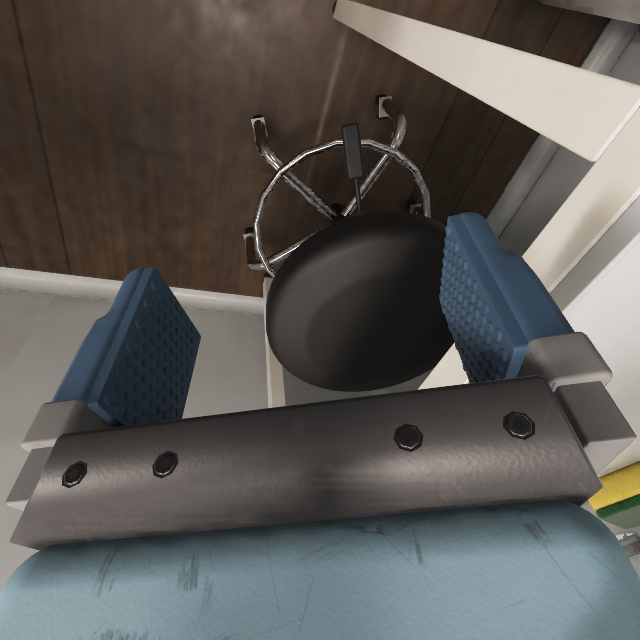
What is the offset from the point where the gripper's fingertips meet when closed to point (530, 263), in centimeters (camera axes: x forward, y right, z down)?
(6.9, 12.0, -1.8)

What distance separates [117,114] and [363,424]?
97.7 centimetres

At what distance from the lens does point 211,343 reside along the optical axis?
105.7 centimetres

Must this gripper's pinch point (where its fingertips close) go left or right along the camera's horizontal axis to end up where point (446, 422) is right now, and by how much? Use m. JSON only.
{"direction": "right", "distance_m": 0.026}

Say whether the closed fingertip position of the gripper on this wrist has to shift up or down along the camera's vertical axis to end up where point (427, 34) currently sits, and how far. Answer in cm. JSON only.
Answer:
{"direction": "up", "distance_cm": 25.5}

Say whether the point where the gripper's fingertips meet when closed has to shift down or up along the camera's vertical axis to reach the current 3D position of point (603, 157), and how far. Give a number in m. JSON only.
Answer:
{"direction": "up", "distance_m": 0.062}

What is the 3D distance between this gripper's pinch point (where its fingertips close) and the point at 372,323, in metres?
0.438

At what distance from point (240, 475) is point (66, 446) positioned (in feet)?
0.124

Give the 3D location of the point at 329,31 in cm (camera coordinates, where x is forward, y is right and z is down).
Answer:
(74.9, 1.9, -59.1)

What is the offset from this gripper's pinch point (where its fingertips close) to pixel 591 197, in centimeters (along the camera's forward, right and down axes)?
(4.1, 13.2, -4.5)

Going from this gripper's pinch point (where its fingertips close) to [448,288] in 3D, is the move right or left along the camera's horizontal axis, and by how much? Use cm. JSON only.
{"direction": "right", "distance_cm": 4.7}

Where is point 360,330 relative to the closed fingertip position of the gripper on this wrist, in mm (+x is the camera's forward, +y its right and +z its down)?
(437, 68, 29)

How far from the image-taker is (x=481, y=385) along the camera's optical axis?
0.065m

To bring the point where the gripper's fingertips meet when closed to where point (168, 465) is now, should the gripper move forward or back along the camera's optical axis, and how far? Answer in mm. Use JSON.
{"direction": "back", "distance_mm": 66}

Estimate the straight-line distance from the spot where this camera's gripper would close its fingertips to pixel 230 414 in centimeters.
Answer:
6.9

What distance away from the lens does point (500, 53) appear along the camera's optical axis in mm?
244

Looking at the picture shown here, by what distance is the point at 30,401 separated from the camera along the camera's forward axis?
800mm

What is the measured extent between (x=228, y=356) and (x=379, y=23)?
0.821 meters

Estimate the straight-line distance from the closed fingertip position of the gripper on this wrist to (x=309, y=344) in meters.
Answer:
0.445

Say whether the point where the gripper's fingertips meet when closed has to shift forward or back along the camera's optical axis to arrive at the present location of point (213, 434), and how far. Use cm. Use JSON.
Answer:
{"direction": "back", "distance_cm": 6.3}
